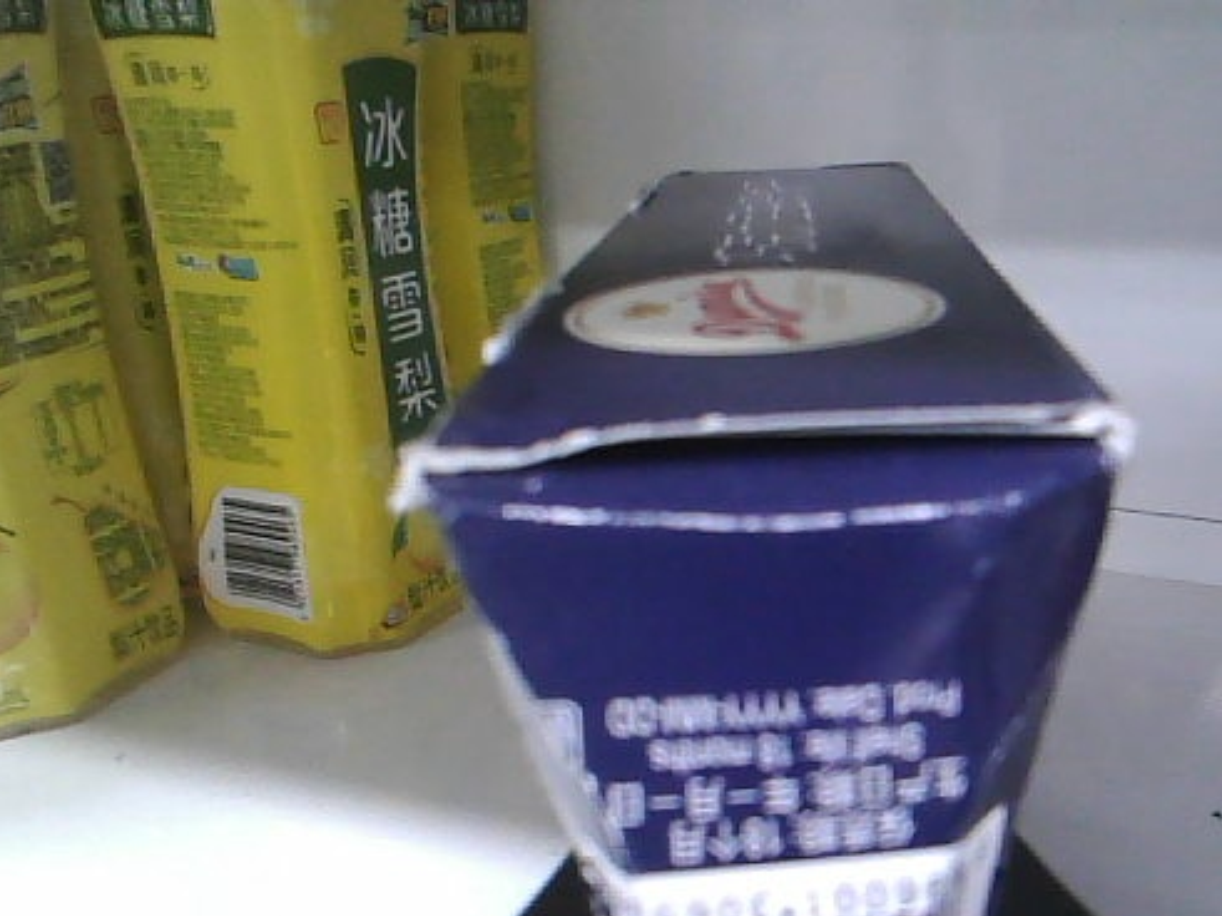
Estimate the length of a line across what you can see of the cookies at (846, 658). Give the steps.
Real size ≈ 3.7 cm
Endpoints: (542, 782), (1098, 557)
Apparent size = √((1098 - 542)² + (782 - 557)²) = 600 px
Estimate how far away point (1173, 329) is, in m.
0.325
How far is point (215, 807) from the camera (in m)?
0.246
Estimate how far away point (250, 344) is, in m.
0.275
